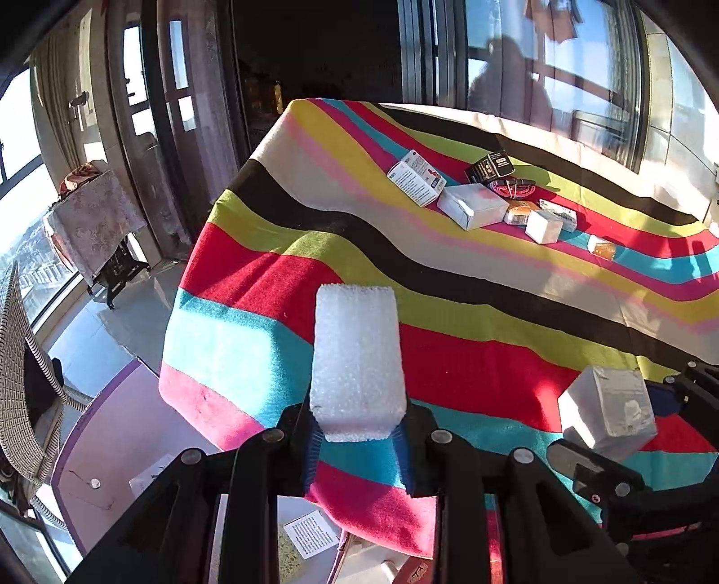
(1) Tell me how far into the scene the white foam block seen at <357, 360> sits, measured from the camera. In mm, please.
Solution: 84 mm
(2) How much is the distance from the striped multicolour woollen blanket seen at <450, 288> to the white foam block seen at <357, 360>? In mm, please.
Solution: 200 mm
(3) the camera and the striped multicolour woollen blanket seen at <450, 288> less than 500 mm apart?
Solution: Yes
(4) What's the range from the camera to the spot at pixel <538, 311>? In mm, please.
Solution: 229 mm
